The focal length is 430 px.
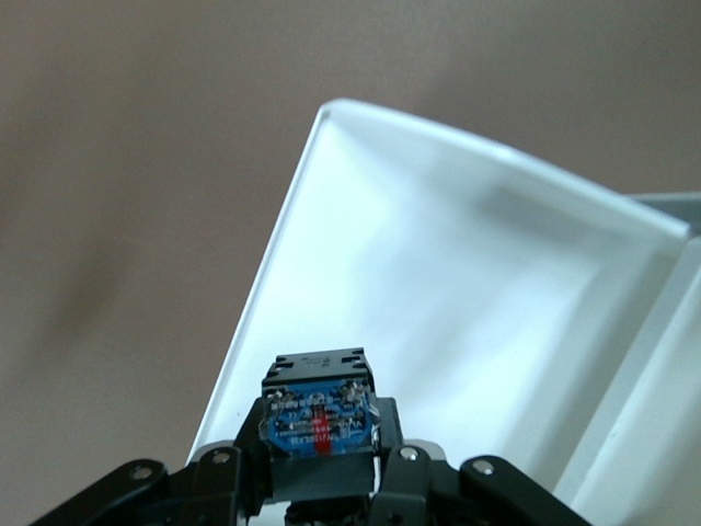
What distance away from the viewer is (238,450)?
0.119m

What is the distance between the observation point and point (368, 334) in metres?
0.241

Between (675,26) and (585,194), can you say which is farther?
(675,26)

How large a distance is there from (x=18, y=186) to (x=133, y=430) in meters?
0.245

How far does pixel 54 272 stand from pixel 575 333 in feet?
1.386

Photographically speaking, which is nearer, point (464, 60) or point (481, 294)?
point (481, 294)

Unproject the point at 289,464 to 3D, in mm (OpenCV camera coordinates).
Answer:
(-18, 57, 121)

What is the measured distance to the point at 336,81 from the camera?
13.76 inches

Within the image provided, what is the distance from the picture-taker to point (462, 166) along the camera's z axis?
0.688ft

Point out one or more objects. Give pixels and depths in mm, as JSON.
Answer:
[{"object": "red button", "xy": [319, 419], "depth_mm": 124}]

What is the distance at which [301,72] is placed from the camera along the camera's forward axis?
34.8 cm

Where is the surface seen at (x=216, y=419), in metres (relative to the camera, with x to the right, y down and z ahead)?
(-0.079, 0.090, 0.245)

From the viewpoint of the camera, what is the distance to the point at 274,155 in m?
0.360

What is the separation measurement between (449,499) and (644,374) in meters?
0.189

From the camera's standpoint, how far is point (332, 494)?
0.122 meters

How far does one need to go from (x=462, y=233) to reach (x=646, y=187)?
0.239 metres

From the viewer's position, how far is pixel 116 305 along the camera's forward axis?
0.386m
